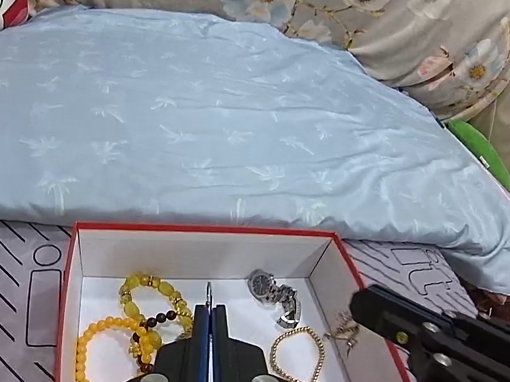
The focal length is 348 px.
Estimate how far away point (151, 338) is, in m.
0.254
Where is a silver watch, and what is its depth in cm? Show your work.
Location: (276, 294)
Edges: (254, 271), (299, 322)
Span in pixels = √((299 − 254)² + (322 − 271)²) = 68 px
Real span ≈ 6.3 cm
Distance = focal length × real span ÷ span in pixels = 348 × 6.3 ÷ 68 = 32.2 cm
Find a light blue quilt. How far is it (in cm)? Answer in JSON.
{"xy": [180, 122], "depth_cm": 45.1}
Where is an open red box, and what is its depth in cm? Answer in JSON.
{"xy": [340, 255], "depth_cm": 29.8}
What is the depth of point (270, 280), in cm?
30.9
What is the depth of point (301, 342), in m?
0.286
